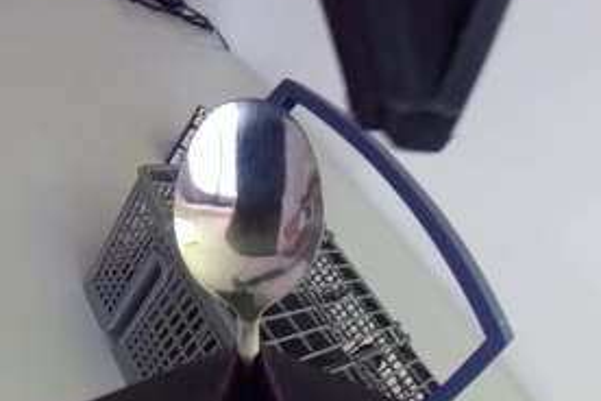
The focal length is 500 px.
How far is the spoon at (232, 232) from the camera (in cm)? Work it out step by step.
True size ~ 3.1 cm
Opposite edges: (175, 232), (321, 232)
Size in the image = 321 - 175 = 146 px
Distance from the camera = focal length * true size / size in the image = 500 * 3.1 / 146 = 10.6 cm
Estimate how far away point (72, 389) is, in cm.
30.0
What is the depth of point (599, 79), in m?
0.57
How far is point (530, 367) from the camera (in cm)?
66.3
